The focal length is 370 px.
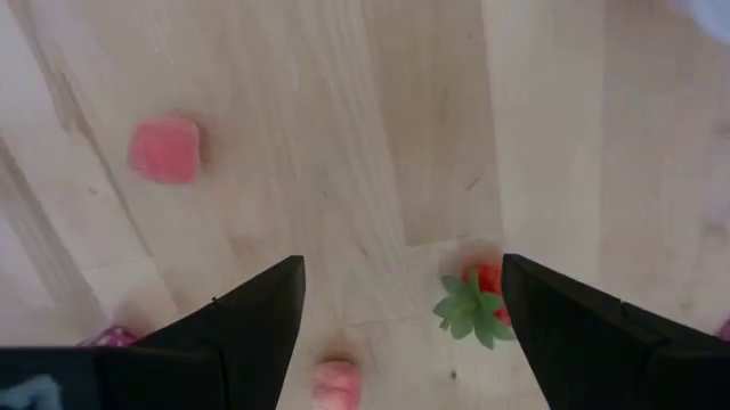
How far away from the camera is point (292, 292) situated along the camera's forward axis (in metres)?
0.092

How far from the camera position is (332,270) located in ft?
0.660

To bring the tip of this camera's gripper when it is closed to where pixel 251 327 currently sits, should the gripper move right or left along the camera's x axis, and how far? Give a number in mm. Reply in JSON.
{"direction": "left", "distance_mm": 32}

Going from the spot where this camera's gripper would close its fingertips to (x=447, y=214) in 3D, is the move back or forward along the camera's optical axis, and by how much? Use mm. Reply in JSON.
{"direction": "forward", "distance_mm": 75}

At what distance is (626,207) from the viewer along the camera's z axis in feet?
0.583

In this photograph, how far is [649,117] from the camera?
16.1 cm

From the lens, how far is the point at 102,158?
0.181 metres

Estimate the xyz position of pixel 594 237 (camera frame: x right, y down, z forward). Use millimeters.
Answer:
(115, 15, 185)

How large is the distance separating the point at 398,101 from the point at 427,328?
0.423ft

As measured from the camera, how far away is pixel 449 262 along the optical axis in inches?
7.69

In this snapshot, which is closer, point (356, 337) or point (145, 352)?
point (145, 352)

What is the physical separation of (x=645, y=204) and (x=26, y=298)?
0.346 m

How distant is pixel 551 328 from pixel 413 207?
108 mm

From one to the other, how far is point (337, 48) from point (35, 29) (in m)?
0.131

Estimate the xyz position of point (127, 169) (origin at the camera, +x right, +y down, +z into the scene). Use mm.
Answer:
(-120, -19, 183)

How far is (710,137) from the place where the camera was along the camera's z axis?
16.3 centimetres

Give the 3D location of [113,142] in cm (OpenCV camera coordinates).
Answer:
(-12.3, -3.1, 17.8)

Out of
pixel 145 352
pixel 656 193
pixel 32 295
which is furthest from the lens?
pixel 32 295

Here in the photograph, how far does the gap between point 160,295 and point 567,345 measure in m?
0.214

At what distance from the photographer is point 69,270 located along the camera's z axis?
0.688 ft

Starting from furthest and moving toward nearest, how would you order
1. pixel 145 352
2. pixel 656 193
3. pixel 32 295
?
pixel 32 295 → pixel 656 193 → pixel 145 352

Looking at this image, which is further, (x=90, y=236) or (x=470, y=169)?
(x=90, y=236)

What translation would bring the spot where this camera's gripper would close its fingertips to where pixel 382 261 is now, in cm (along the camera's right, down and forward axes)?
(-0.2, 1.0, 8.8)

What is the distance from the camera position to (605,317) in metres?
0.067

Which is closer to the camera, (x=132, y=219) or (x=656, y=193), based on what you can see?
(x=656, y=193)

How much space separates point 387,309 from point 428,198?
0.232ft

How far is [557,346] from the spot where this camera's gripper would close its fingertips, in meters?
0.045
